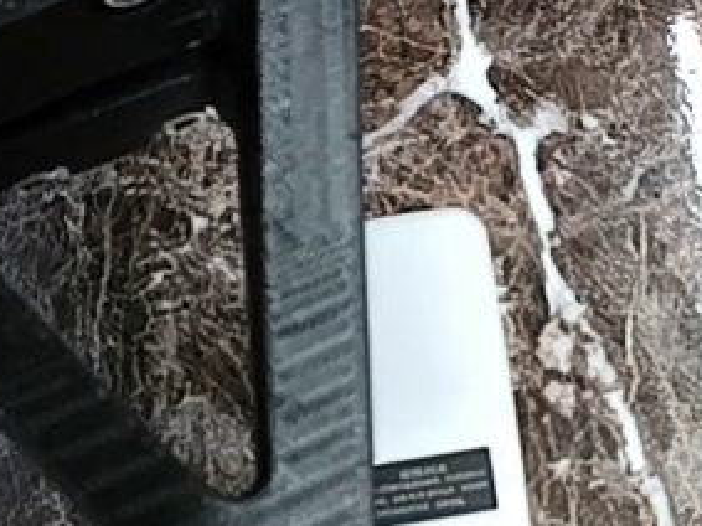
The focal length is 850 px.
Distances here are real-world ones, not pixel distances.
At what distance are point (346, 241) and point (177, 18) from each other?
2.8 centimetres

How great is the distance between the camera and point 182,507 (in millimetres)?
72

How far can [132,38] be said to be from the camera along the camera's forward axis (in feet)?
0.263

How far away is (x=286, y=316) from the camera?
0.244 feet

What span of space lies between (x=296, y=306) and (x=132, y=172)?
0.662 ft

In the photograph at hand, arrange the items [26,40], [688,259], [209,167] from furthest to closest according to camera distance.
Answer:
[209,167], [688,259], [26,40]

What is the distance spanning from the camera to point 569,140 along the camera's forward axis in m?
0.244

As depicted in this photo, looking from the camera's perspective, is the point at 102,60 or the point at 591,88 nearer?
the point at 102,60

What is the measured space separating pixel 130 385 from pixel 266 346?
0.627 feet

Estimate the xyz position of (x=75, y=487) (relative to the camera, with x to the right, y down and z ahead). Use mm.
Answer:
(-24, 20, 69)

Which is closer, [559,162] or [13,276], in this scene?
[559,162]

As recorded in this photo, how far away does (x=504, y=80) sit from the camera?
24.9 cm

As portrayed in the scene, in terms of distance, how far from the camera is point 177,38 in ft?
0.274

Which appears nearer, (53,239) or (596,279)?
(596,279)

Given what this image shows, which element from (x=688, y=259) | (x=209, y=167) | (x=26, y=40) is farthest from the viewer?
(x=209, y=167)

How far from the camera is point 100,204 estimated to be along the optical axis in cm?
26.4

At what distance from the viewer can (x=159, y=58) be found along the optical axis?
0.086 metres

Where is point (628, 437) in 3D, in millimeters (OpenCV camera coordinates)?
(79, 48, 230)

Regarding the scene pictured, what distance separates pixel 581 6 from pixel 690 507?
0.496 ft

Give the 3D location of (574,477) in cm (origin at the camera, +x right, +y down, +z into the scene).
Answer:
(6.4, 6.0, 23.0)

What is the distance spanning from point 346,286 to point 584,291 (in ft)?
0.573

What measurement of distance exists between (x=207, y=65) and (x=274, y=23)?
0.073 ft

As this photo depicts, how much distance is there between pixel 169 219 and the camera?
0.850 feet
